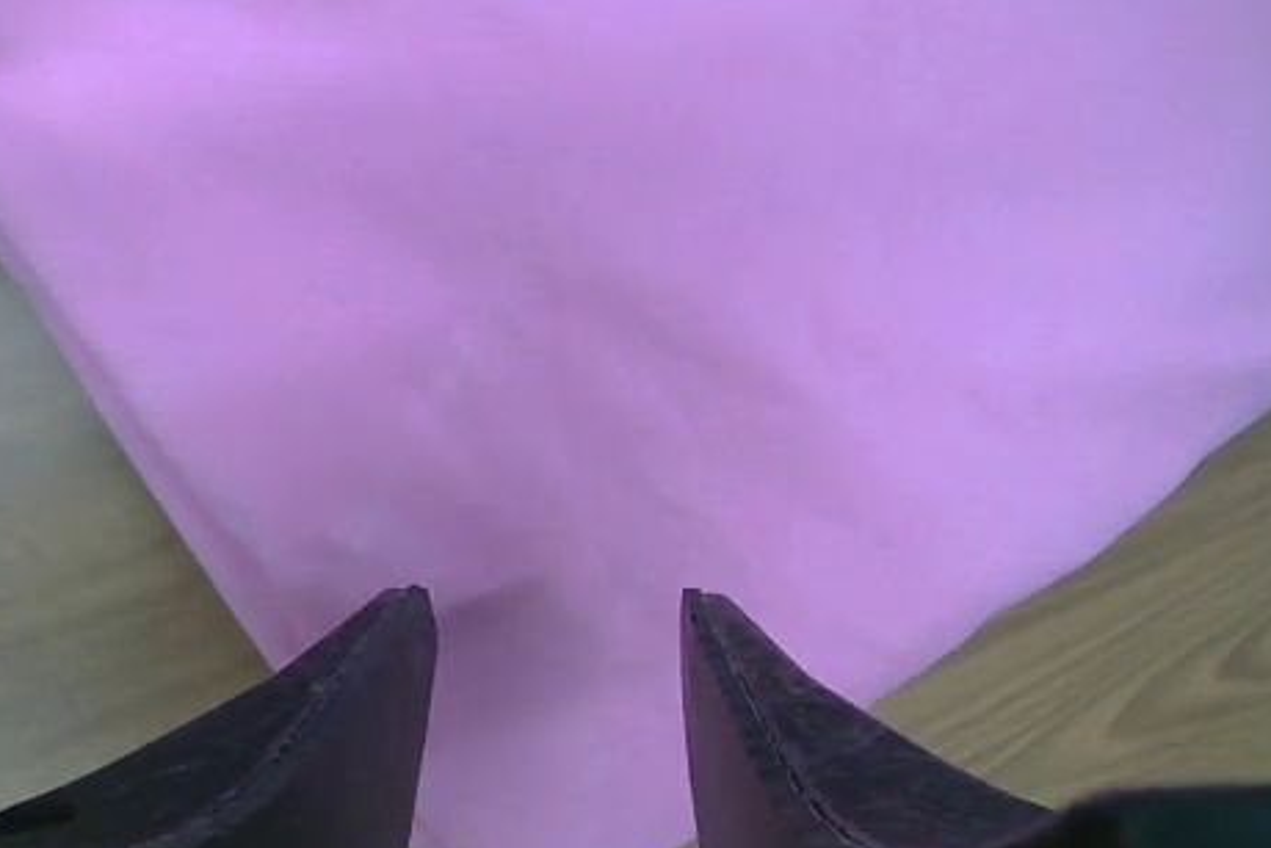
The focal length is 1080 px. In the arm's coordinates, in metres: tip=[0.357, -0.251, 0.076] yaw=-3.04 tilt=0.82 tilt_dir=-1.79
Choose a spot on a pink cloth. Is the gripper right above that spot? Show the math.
Pink cloth: at (562, 222)
Where the gripper would land: (478, 554)
Offset right in the picture ~ 0.014 m
Offset up in the picture ~ 0.058 m
Picture right, in the arm's axes = (cos(yaw), sin(yaw)) = (cos(-3.04), sin(-3.04)) = (-0.995, -0.101)
Picture up, in the arm's axes = (-sin(yaw), cos(yaw)) = (0.101, -0.995)
Move = offset right * picture right + offset up * picture up = 0.014 * (-0.995, -0.101) + 0.058 * (0.101, -0.995) = (-0.008, -0.059) m
Target = tip + move = (0.357, -0.251) + (-0.008, -0.059) = (0.349, -0.310) m
Length of the move = sqrt((-0.008)**2 + (-0.059)**2) = 0.060 m
Lined up (within 0.02 m)? 0.060 >= 0.02, so no
